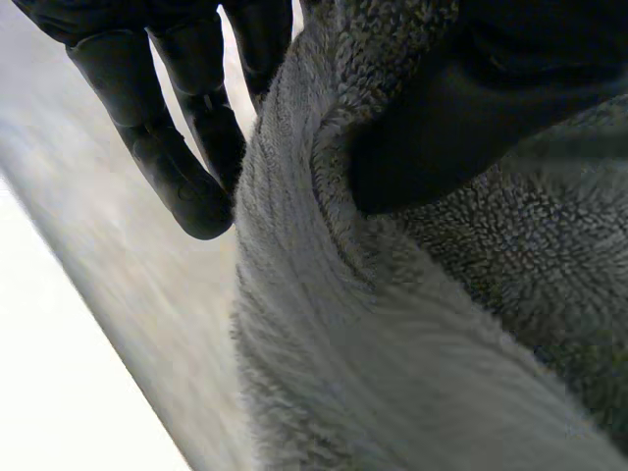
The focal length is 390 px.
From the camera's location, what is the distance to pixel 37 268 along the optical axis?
628 mm

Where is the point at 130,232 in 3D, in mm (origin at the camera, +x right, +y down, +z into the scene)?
(-299, -11, 621)

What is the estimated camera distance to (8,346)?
0.585 metres

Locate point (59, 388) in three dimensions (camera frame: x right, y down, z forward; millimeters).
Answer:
(-384, 225, 574)

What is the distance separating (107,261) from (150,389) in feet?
0.698

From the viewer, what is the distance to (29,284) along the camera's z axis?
617mm

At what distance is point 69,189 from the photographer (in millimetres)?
647

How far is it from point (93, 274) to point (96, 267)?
1.2cm

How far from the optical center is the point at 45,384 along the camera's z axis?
22.60 inches

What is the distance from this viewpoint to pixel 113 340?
1.953ft

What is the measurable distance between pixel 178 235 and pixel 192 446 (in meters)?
0.316

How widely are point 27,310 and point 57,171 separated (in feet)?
0.772

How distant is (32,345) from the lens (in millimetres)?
590

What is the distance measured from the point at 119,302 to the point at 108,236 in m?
0.109

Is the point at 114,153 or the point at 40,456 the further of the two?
the point at 114,153

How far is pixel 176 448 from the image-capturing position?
55.0 centimetres

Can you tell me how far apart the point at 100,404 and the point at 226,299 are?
242mm

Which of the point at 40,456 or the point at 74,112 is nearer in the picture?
the point at 40,456

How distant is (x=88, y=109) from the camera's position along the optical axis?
0.662 m

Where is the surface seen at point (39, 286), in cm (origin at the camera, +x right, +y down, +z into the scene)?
(-44.6, 7.7, 61.8)
